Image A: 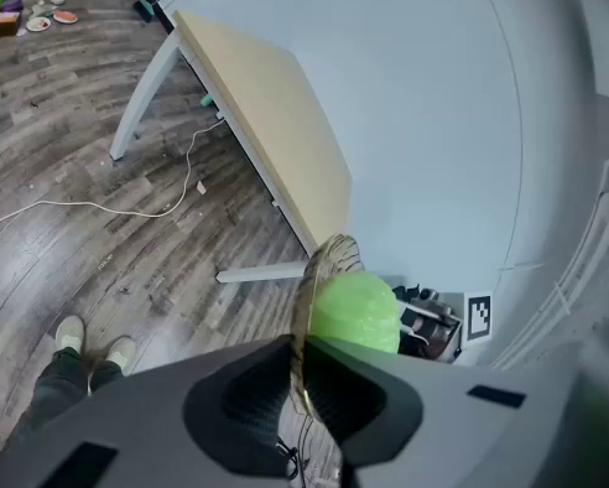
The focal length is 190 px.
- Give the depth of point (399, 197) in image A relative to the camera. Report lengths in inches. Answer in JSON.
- {"result_in": 55.0}
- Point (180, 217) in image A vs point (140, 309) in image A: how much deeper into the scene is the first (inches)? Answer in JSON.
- {"result_in": 9.2}
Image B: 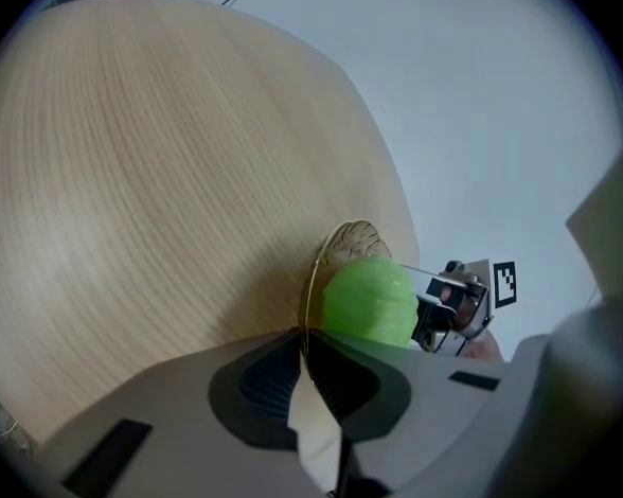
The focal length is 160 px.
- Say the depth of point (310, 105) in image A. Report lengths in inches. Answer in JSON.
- {"result_in": 33.9}
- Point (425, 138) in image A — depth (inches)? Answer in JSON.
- {"result_in": 42.4}
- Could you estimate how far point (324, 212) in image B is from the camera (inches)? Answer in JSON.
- {"result_in": 6.8}
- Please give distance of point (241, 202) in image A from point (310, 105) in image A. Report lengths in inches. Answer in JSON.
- {"result_in": 30.8}
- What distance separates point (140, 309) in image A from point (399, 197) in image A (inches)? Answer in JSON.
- {"result_in": 70.9}
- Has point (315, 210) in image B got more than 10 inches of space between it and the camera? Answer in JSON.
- {"result": false}
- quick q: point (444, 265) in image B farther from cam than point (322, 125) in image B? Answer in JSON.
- {"result": true}
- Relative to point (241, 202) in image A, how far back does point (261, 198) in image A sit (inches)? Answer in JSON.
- {"result_in": 7.7}
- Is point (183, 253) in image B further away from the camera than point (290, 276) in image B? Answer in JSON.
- {"result": false}
